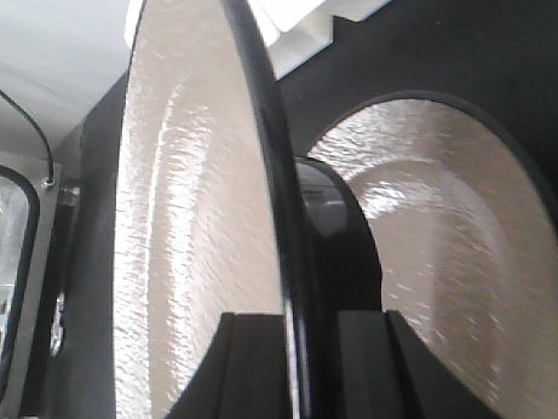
Q1. How far off is point column 253, row 213 from whoever took this picture? (in m) Round it.
A1. 0.19 metres.

Q2. I'd like the distance from the camera to point column 366, row 336. (in m) Round it.
A2. 0.10 metres.

Q3. How far into the scene is point column 86, row 376, counting from the camera? (in m) Round it.
A3. 0.78 metres.

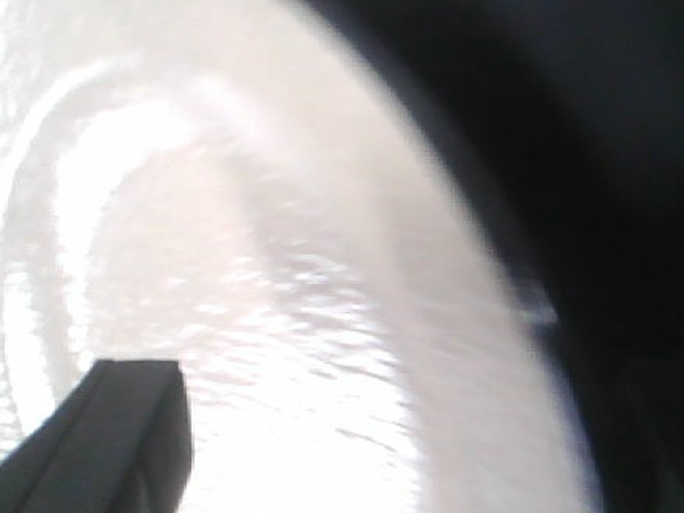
Q4. How far off is point column 458, row 490 from whoever took this picture? (in m) Round it.
A4. 0.14 metres.

Q5. I'd like the distance from the camera to point column 527, row 407. (in m) Round it.
A5. 0.11 metres.

Q6. How far into the scene is point column 145, row 14, counting from the camera? (in m) Round it.
A6. 0.15 metres.

